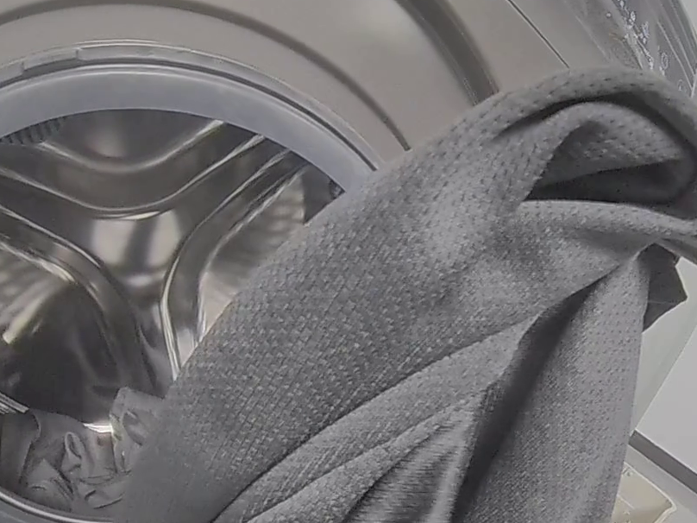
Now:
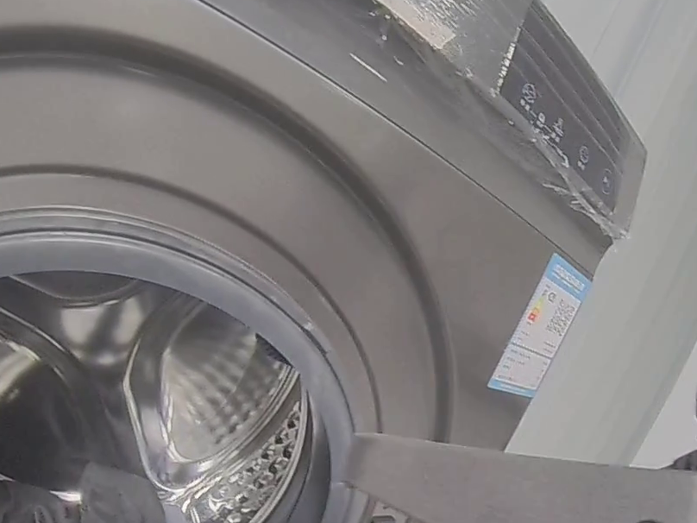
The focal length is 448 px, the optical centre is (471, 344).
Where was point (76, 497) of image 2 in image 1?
[107, 427]
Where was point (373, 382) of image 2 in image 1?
hidden
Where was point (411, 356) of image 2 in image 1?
hidden
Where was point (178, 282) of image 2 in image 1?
[277, 132]
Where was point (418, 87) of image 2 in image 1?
out of view
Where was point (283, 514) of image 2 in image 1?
hidden
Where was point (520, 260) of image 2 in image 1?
hidden
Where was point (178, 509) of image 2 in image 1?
hidden
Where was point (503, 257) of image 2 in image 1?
hidden
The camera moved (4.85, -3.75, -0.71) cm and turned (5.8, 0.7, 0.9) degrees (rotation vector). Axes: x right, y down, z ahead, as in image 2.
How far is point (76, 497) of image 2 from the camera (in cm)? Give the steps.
Match in image 1: (107, 427)
Lens distortion: too large to triangulate
Depth ≈ 37.2 cm
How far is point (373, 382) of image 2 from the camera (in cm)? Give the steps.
Match in image 1: hidden, so can't triangulate
Depth ≈ 27.5 cm
